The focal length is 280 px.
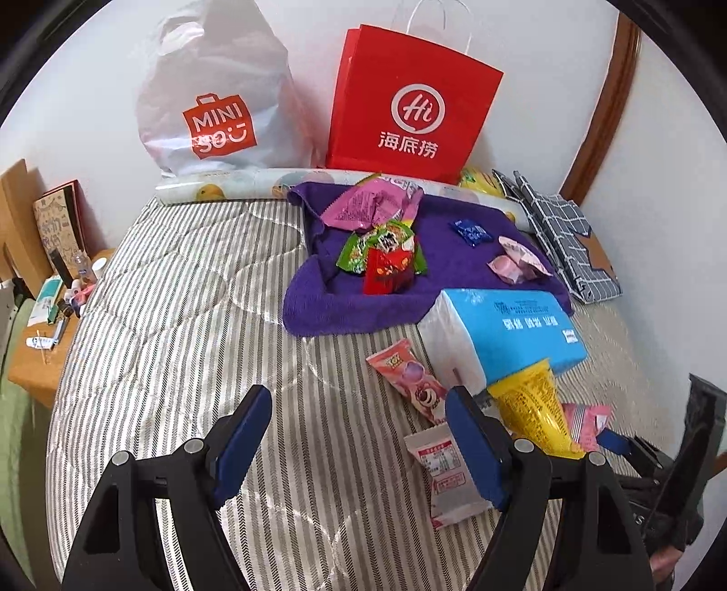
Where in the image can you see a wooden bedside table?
(36,370)

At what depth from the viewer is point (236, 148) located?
0.978 ft

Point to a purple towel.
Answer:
[454,282]

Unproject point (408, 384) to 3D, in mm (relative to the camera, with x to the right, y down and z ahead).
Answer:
(37, 51, 202)

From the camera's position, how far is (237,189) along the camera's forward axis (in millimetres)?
319

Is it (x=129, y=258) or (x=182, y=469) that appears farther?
(x=129, y=258)

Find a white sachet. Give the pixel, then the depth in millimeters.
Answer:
[447,478], 155 millimeters

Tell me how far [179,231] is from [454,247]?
1.184 feet

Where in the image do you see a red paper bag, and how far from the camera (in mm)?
[409,100], 314 mm

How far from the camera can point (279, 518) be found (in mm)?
137

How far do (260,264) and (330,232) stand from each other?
0.092 metres

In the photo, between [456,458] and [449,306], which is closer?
[456,458]

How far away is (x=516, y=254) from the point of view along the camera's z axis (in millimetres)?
315

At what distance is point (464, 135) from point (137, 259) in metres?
0.498

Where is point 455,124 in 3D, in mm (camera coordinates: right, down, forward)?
(152, -301, 345)

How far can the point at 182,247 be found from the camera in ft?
0.881

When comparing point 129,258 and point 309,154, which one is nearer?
point 129,258

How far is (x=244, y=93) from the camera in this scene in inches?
9.28

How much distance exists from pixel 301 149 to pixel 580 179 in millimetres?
753

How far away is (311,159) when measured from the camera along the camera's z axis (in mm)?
390

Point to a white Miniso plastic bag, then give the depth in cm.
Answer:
(218,105), 24.0 cm

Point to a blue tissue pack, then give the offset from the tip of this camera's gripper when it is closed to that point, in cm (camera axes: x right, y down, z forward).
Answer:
(513,332), offset (12.2, -2.2, 6.5)

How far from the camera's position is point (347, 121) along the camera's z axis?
33.5 cm
